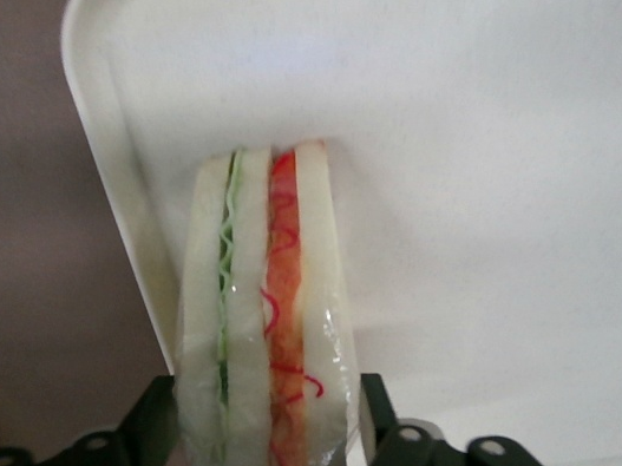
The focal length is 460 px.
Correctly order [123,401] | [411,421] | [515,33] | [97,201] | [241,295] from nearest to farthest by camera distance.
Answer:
[411,421] < [241,295] < [515,33] < [97,201] < [123,401]

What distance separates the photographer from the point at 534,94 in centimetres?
16.9

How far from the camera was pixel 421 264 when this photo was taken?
0.629 feet

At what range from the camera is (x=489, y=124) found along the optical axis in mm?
173

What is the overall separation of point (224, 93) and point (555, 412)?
209 millimetres

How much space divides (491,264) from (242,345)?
115mm

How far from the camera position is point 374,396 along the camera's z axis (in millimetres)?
129

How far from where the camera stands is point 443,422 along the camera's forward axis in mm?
218

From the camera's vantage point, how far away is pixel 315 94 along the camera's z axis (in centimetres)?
17.1

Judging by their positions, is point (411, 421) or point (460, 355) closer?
point (411, 421)

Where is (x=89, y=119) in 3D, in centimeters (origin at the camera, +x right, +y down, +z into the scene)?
(-8.0, -4.1, 16.8)

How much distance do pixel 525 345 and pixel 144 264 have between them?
0.170 m

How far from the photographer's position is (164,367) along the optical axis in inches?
8.46

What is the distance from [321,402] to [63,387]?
0.154m

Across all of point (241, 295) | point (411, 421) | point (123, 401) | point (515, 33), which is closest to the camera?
point (411, 421)

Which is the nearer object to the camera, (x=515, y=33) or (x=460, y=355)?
(x=515, y=33)

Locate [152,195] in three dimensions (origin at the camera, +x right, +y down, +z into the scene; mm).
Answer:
(-63, -15, 185)

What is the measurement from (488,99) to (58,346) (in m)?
0.213

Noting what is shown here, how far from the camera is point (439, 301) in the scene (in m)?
0.197

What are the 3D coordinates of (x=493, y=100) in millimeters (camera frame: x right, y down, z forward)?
(69, -49, 170)

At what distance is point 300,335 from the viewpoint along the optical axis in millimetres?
133

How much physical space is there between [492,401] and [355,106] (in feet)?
0.497

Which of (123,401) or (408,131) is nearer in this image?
(408,131)
